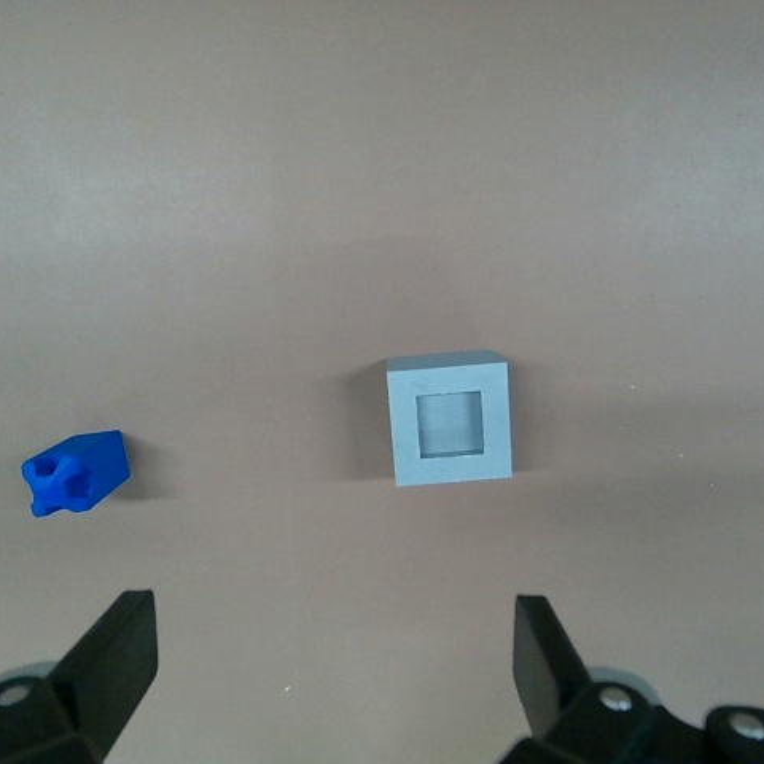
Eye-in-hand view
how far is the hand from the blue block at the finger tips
38.9 centimetres
